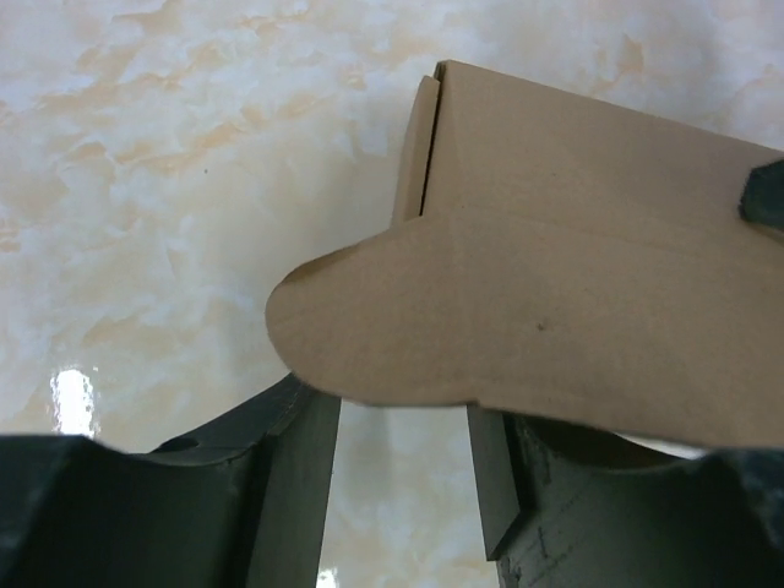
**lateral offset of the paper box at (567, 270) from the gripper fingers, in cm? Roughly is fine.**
That's 3 cm to the right.

